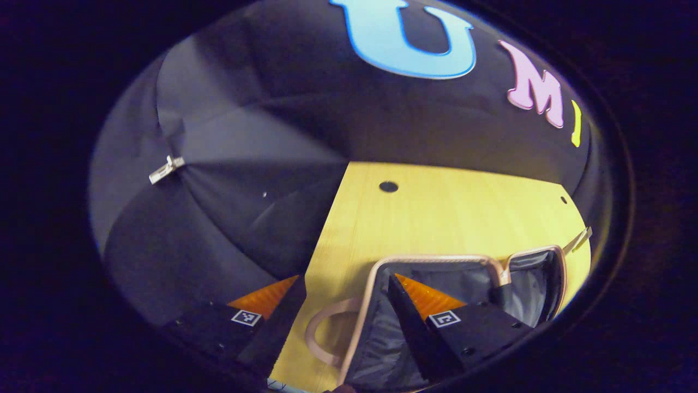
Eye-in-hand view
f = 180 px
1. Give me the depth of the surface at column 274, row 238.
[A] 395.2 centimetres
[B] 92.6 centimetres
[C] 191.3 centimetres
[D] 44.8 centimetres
[D]
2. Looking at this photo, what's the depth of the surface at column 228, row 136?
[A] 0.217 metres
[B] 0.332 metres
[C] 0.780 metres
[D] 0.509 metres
[B]
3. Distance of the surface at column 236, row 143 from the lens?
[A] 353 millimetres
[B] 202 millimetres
[A]
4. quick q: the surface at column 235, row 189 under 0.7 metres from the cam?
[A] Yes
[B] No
[A]
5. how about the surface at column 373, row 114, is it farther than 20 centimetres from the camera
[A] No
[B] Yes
[B]
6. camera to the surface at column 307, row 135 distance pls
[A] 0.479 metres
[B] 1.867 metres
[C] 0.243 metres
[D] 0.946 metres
[A]
